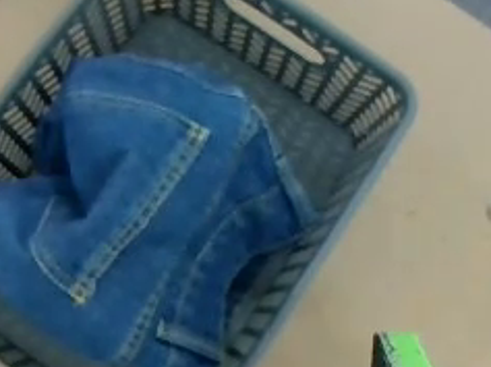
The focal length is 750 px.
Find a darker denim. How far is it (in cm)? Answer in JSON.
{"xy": [162, 187], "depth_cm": 42.0}
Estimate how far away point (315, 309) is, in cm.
56.1
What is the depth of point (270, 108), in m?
0.581
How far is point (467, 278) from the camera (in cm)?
58.0
